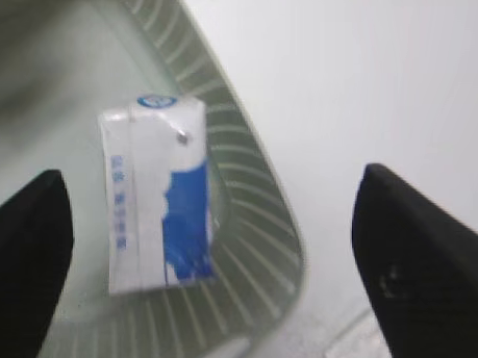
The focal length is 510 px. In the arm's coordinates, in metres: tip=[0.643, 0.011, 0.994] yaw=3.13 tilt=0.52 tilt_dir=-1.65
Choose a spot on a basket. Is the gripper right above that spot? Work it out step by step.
Basket: at (79, 28)
Spot straight below the gripper: (199, 174)
Offset right in the image ≈ -0.071 m
Offset up in the image ≈ 0.087 m
Image right, in the arm's axes = (cos(yaw), sin(yaw)) = (cos(3.13), sin(3.13)) = (-1.000, 0.012)
Image up, in the arm's axes = (-sin(yaw), cos(yaw)) = (-0.012, -1.000)
Move = offset right × image right + offset up × image up = -0.071 × (-1.000, 0.012) + 0.087 × (-0.012, -1.000) = (0.070, -0.088) m
Goal = tip + move = (0.643, 0.011) + (0.070, -0.088) = (0.713, -0.077) m
Length of the move = √(0.070² + (-0.088)²) = 0.112 m
Lined up (within 0.02 m)? 0.112 ≥ 0.02, so no
